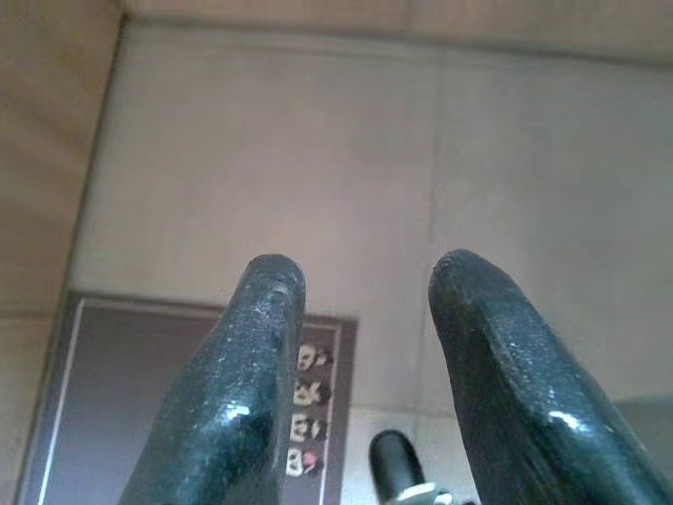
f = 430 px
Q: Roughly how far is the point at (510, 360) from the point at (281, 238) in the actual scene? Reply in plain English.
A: A string stretched from the point at (510, 360) to the point at (281, 238) would measure 25.1 inches.
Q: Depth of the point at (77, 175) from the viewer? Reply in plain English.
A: Seen from the camera, the point at (77, 175) lies at a depth of 26.6 inches.
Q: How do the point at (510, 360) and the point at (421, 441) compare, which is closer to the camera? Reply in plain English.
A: Between the point at (510, 360) and the point at (421, 441), the one more in the foreground is the point at (510, 360).
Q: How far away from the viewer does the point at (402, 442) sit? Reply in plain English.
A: The camera is separated from the point at (402, 442) by 24.2 inches.
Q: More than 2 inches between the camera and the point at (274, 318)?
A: Yes
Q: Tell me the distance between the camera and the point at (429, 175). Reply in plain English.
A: From the look of it, the point at (429, 175) is 27.6 inches from the camera.
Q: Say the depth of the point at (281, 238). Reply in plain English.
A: In this image, the depth of the point at (281, 238) is roughly 27.0 inches.
